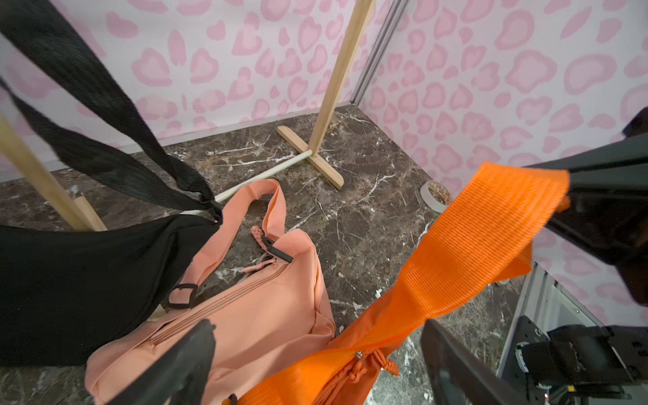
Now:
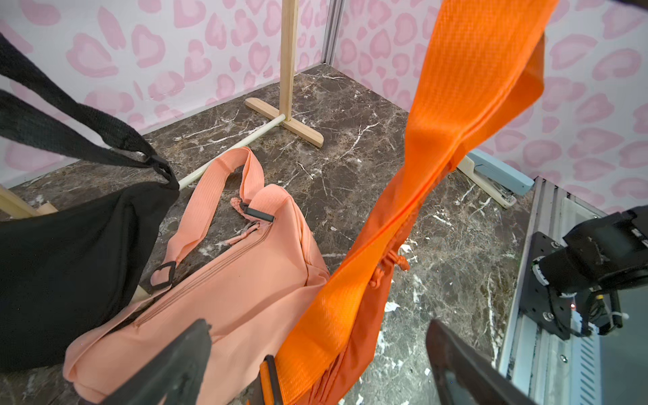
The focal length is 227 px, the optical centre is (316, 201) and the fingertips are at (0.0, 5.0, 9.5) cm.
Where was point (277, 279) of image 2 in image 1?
[285, 320]
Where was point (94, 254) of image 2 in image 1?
[133, 272]
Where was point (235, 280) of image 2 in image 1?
[246, 312]
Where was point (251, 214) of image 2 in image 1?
[273, 253]
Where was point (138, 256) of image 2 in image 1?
[170, 279]
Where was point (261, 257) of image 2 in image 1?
[272, 293]
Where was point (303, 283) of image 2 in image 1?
[309, 330]
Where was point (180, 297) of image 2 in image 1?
[195, 322]
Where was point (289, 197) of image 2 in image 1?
[312, 246]
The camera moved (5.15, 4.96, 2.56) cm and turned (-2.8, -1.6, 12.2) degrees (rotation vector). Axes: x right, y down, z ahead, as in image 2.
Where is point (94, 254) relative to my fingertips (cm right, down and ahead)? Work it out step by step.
Same point in image 1: (133, 272)
Lens distortion: small
Without the rotation = (133, 272) rotated by (2.8, 1.6, -12.2) degrees = (163, 294)
Shift in x = 163 - 94 = 69 px
Pixels from centre = 163 - 316 = -153 px
Depth = (focal length * move right - pixels from centre * move ahead) / shift = (227 * 5.15 - (-153) * 2.56) / 69 = (1169.05 - (-391.68)) / 69 = 1560.73 / 69 = 22.6 cm
Right of the camera: about -22.2 cm
Down from the camera: about 4.9 cm
From the fingertips = (right, down, depth) - fingertips = (-22.2, 4.9, 22.6) - (0.0, 5.0, 9.5) = (-22.2, -0.1, 13.1) cm
Between the fingers? no
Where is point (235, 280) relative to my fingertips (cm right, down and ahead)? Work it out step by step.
Same point in image 1: (246, 312)
Lens distortion: small
Without the rotation = (246, 312) rotated by (2.8, 1.6, -12.2) degrees = (277, 309)
Shift in x = 277 - 235 = 42 px
Pixels from centre = 277 - 316 = -39 px
Depth = (focal length * move right - pixels from centre * move ahead) / shift = (227 * 5.15 - (-39) * 2.56) / 42 = (1169.05 - (-99.84)) / 42 = 1268.89 / 42 = 30.2 cm
Right of the camera: about -10.8 cm
Down from the camera: about 9.9 cm
From the fingertips = (right, down, depth) - fingertips = (-10.8, 9.9, 30.2) - (0.0, 5.0, 9.5) = (-10.8, 4.9, 20.7) cm
Between the fingers? no
